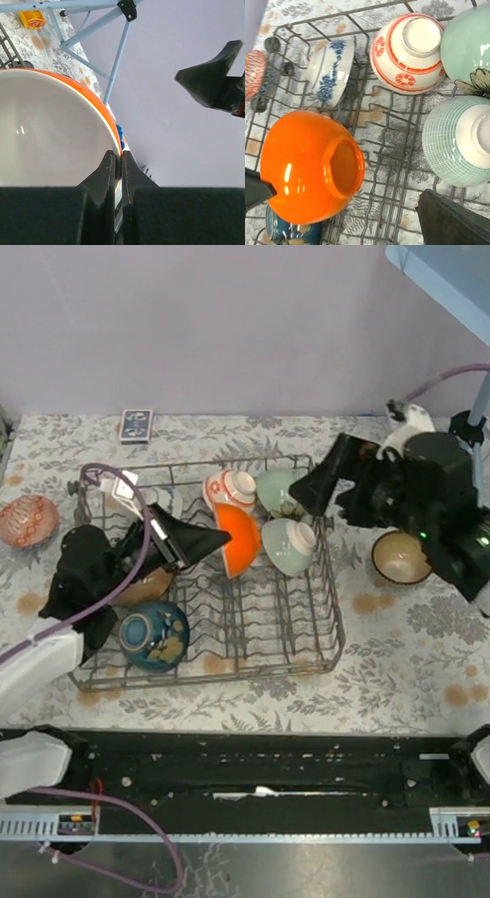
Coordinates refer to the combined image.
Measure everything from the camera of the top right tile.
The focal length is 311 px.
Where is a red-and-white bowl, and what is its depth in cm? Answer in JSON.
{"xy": [408, 51], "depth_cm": 38.9}
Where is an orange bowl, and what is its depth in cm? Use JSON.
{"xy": [307, 165], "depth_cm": 26.6}
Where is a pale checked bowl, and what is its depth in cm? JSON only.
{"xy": [468, 140], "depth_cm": 32.9}
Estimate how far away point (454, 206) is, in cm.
11.6
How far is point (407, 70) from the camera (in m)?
0.400
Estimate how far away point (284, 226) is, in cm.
45.8
